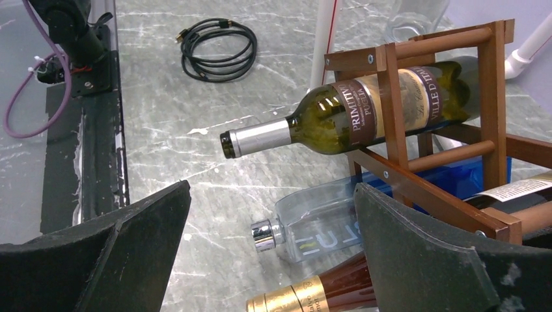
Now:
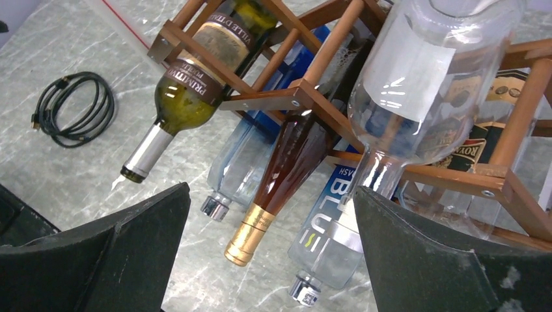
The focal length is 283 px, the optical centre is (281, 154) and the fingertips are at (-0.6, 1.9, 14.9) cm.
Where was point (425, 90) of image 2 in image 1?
out of view
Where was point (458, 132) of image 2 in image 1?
out of view
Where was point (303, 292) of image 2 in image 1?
out of view
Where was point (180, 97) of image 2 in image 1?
[329, 115]
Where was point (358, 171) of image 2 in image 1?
out of view
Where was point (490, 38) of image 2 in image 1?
out of view
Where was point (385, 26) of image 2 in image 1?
out of view
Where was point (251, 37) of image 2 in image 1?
[439, 115]
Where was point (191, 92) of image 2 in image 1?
[343, 119]
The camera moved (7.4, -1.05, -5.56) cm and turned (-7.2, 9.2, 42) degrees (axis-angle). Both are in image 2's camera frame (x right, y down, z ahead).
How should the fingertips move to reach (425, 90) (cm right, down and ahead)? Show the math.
In image 1: out of view, so can't triangulate
Depth: about 19.2 cm
Right of the camera = (x - centre x) * depth / focal length = (425 - 281) * 19.2 / 283 = 9.8 cm
Down from the camera = (y - centre y) * depth / focal length = (90 - 154) * 19.2 / 283 = -4.3 cm
From the fingertips = (right, down, depth) - fingertips = (9.8, -4.3, 19.2) - (-0.6, 1.9, 14.9) = (10.4, -6.2, 4.3) cm
Between the fingers? no
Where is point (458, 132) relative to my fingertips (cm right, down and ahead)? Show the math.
In image 1: out of view, so can't triangulate
Depth: about 20.0 cm
Right of the camera: about 12.7 cm
Down from the camera: about -1.6 cm
From the fingertips = (right, down, depth) - fingertips = (12.7, -1.6, 20.0) - (-0.6, 1.9, 14.9) = (13.3, -3.5, 5.1) cm
Between the fingers? no
